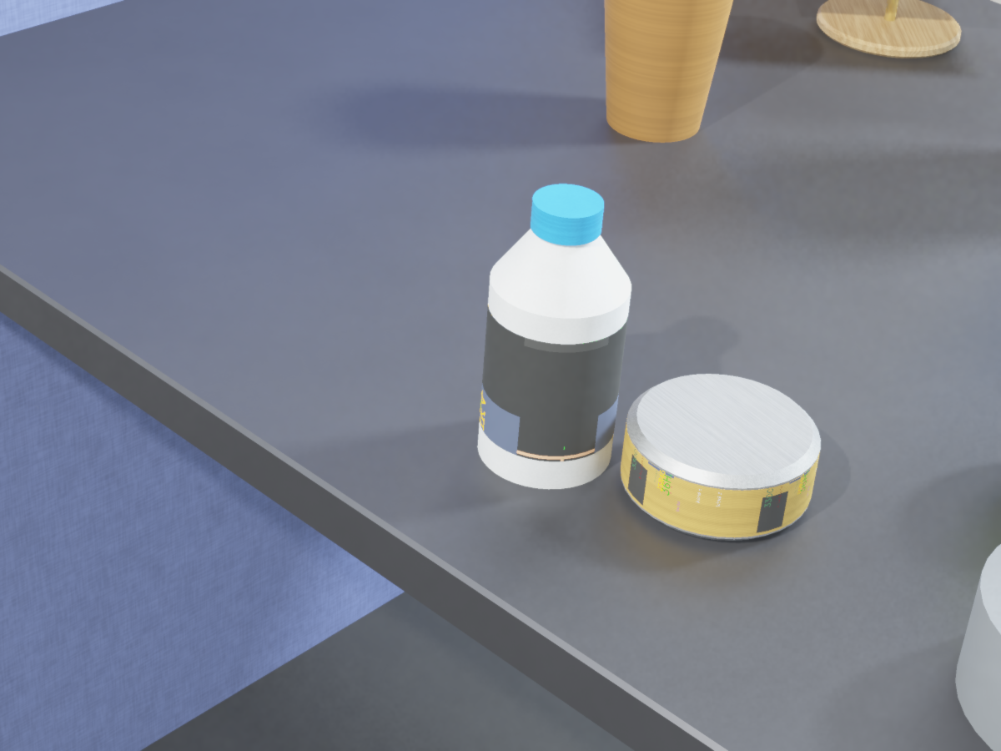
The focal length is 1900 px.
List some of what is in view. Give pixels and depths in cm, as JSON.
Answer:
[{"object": "can", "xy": [720, 456], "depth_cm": 80.6}]

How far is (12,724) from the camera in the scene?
1.49 meters

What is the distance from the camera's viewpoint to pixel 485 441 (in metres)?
0.84

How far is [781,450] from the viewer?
2.669 ft

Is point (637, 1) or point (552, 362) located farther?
point (637, 1)

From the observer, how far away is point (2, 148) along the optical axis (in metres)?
1.07

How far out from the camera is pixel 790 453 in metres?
0.81

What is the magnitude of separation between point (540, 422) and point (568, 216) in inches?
3.70

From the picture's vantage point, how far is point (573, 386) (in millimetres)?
809

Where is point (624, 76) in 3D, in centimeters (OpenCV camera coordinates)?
(7.3, -17.6, 111.6)

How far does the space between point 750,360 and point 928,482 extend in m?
0.12

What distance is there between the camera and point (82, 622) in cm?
149.3

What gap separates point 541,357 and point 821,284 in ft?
0.85

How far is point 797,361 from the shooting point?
0.94 m

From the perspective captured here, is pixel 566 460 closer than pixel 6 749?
Yes

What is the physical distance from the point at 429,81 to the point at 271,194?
180mm

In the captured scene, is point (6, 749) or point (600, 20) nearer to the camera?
point (600, 20)

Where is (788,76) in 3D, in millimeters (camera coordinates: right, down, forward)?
(186, -193, 1228)
